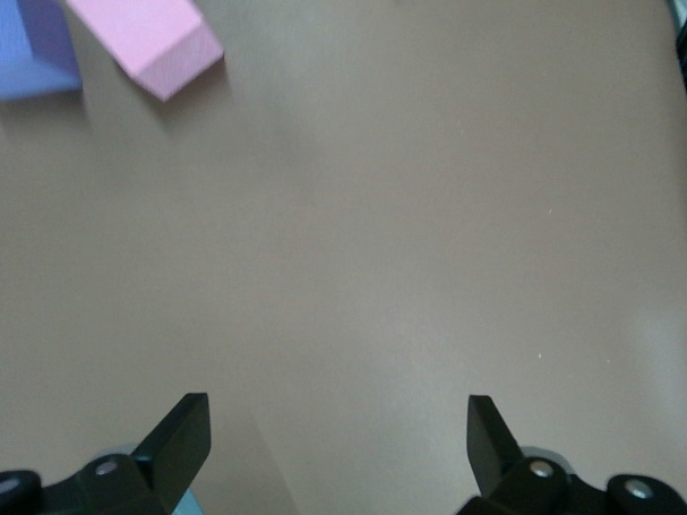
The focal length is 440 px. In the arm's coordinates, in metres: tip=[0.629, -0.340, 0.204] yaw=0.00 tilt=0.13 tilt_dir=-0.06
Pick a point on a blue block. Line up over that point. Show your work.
Blue block: at (39, 65)
Spot straight below the gripper: (321, 304)
Offset right in the picture ≈ -0.184 m
Offset up in the picture ≈ 0.178 m
Picture right, in the arm's axes = (cos(yaw), sin(yaw)) = (cos(0.00), sin(0.00)) = (1.000, 0.000)
Picture up, in the arm's axes = (-sin(yaw), cos(yaw)) = (0.000, 1.000)
Move = offset right × picture right + offset up × picture up = -0.184 × (1.000, 0.000) + 0.178 × (0.000, 1.000) = (-0.184, 0.178) m
Target = tip + move = (0.629, -0.340) + (-0.184, 0.178) = (0.445, -0.162) m
Distance to move = √((-0.184)² + 0.178²) = 0.256 m
Lined up to begin with (within 0.02 m)? 0.256 ≥ 0.02, so no
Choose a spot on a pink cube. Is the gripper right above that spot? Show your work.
Pink cube: at (144, 19)
Spot straight below the gripper: (321, 304)
Offset right in the picture ≈ -0.110 m
Offset up in the picture ≈ 0.203 m
Picture right, in the arm's axes = (cos(yaw), sin(yaw)) = (cos(0.00), sin(0.00)) = (1.000, 0.000)
Picture up, in the arm's axes = (-sin(yaw), cos(yaw)) = (0.000, 1.000)
Move = offset right × picture right + offset up × picture up = -0.110 × (1.000, 0.000) + 0.203 × (0.000, 1.000) = (-0.110, 0.203) m
Target = tip + move = (0.629, -0.340) + (-0.110, 0.203) = (0.519, -0.137) m
Distance to move = √((-0.110)² + 0.203²) = 0.231 m
Lined up (within 0.02 m)? 0.231 ≥ 0.02, so no
